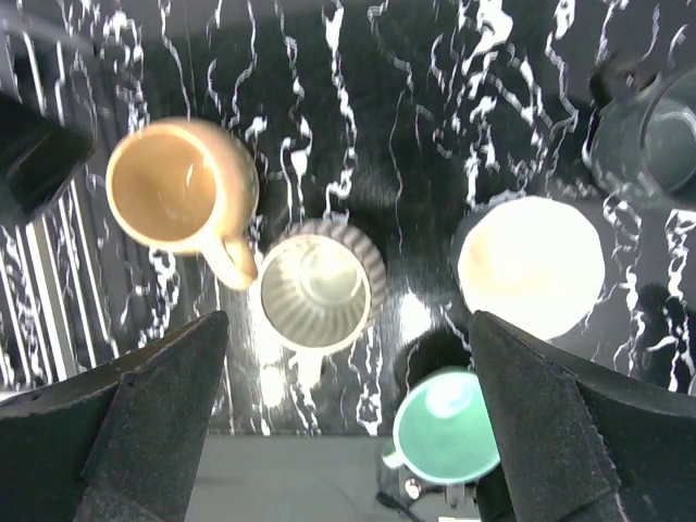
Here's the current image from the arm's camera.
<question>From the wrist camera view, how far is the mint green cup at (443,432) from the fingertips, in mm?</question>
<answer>273 mm away.</answer>
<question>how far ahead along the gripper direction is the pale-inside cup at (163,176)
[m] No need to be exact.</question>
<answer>0.19 m from the fingertips.</answer>
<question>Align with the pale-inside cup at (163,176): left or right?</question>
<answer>Left, no doubt.</answer>
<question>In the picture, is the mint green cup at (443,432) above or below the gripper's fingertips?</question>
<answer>In the picture, the mint green cup at (443,432) is below the gripper's fingertips.</answer>
